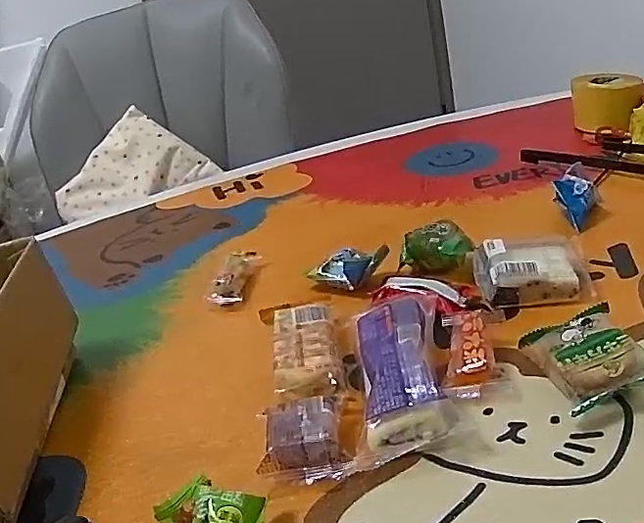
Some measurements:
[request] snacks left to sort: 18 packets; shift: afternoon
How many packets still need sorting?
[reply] 18 packets
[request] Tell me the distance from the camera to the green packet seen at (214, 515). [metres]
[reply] 0.323 m
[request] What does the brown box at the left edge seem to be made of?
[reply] It seems to be made of cardboard.
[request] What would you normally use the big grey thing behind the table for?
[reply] Sitting on
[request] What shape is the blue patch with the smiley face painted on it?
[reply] It is an oval.
